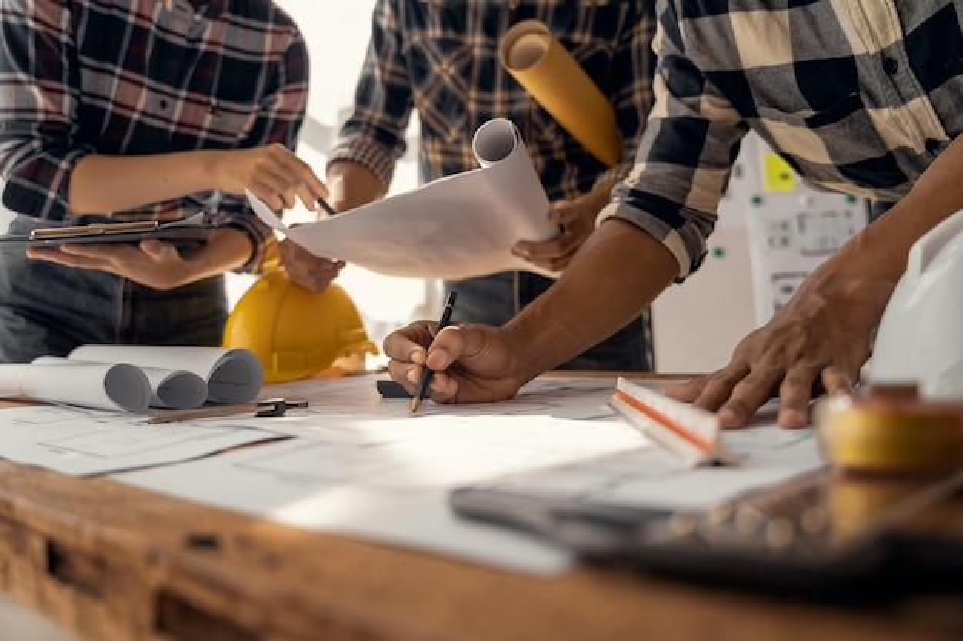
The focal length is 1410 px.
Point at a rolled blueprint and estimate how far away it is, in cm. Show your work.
Position in the image: (443, 217)
Edges: (305, 248), (545, 195)
Apparent span = √((545 - 305)² + (248 - 195)²) = 246 px
True span ≈ 33.4 cm
Distance = focal length · true span / apparent span = 1410 · 33.4 / 246 = 191.4 cm
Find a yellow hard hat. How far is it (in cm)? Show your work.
Position in the image: (296, 328)
Edges: (228, 318), (373, 343)
Apparent span = √((373 - 228)² + (343 - 318)²) = 147 px
True span ≈ 22.8 cm
Distance = focal length · true span / apparent span = 1410 · 22.8 / 147 = 218.7 cm
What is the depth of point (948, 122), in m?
1.757
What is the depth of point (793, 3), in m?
1.793
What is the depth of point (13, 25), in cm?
219.6
